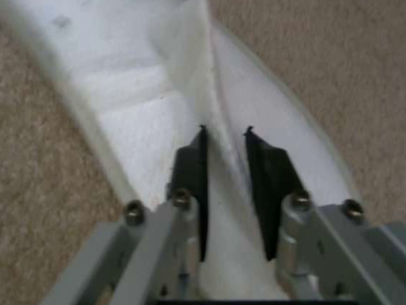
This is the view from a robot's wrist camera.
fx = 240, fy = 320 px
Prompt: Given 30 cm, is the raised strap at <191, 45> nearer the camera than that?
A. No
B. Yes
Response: B

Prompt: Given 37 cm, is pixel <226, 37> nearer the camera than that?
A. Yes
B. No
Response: A

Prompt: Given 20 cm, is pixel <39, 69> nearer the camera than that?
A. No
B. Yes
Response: B

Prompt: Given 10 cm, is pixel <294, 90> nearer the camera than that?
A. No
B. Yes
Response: A

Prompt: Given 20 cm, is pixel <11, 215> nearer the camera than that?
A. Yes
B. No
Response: A

